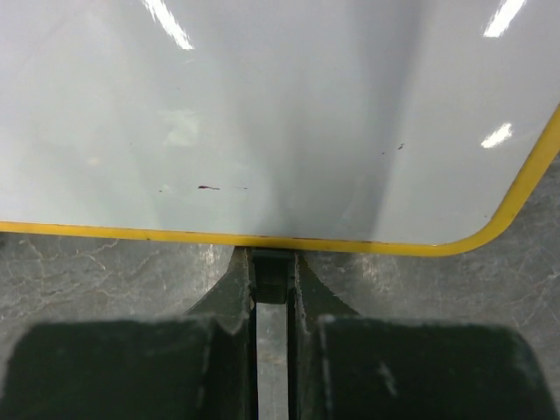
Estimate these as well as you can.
Prompt: At what distance from the camera does the spot at pixel column 306, row 199 appear?
(A) 1.4 inches
(B) 3.2 inches
(C) 4.8 inches
(D) 2.1 inches
Response: C

Prompt: At what distance from the camera does the spot at pixel column 531, row 78 appear?
(A) 1.8 inches
(B) 3.7 inches
(C) 0.4 inches
(D) 0.9 inches
Response: B

Prompt: At what distance from the camera does the spot at pixel column 264, row 18 appear?
(A) 3.7 inches
(B) 5.7 inches
Response: A

Prompt: At what distance from the camera does the spot at pixel column 240, row 289 appear?
(A) 3.9 inches
(B) 12.8 inches
(C) 7.1 inches
(D) 23.3 inches
Response: A

